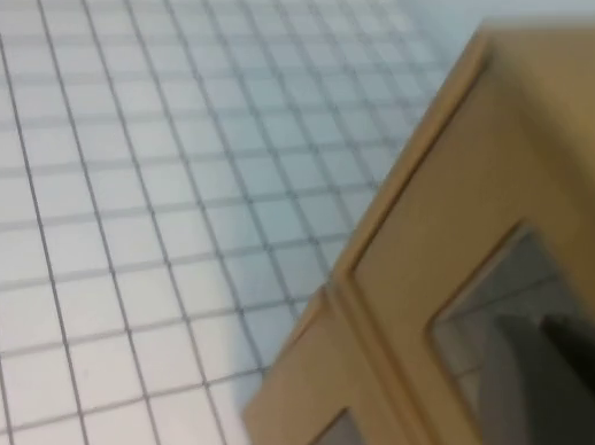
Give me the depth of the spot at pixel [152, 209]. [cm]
The camera is 54.2 cm from the spot at pixel [152, 209].
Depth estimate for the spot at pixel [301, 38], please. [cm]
Roughly 74.5 cm.
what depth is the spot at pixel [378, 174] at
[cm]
Roughly 64.1 cm.
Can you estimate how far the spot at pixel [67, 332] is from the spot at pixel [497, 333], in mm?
About 396 mm, straight-line.
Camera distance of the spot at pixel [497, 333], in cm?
I'd say 11.1 cm.
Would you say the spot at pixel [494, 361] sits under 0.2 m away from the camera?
yes
